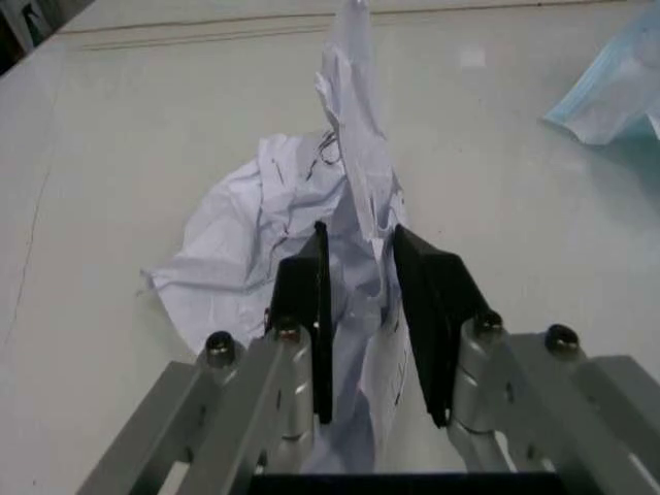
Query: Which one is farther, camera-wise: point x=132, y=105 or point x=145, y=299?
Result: The farther one is point x=132, y=105.
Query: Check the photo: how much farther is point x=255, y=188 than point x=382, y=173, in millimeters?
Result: By about 36 mm.
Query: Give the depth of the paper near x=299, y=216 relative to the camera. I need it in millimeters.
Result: The camera is 179 mm from the paper near x=299, y=216.
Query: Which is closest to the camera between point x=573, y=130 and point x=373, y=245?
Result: Point x=373, y=245 is nearer the lens.
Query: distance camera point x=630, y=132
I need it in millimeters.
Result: About 192 mm.
